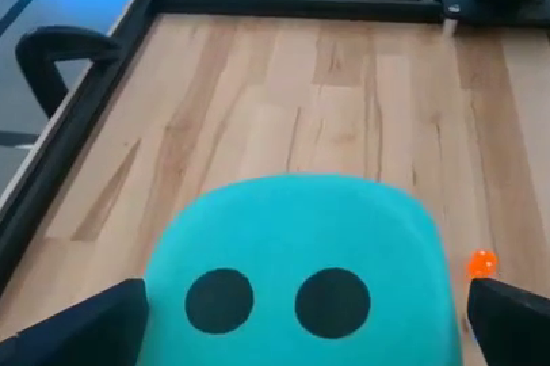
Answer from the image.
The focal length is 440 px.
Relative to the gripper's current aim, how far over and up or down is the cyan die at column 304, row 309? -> Slide 0.003m to the left and 0.001m down.
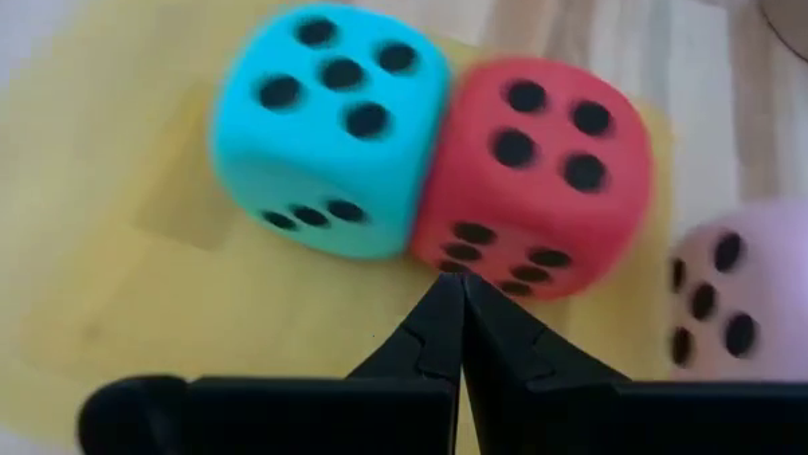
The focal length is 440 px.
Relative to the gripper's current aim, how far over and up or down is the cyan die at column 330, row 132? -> Slide 0.041m to the left and 0.029m up.
